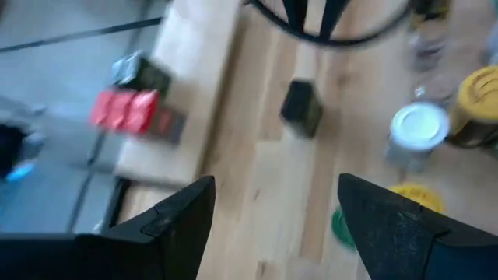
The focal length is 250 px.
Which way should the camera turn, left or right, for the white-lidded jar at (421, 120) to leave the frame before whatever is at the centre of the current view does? Left
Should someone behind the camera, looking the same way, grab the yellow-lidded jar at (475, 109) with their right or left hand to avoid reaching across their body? Right
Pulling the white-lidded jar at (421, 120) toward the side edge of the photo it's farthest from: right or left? Left
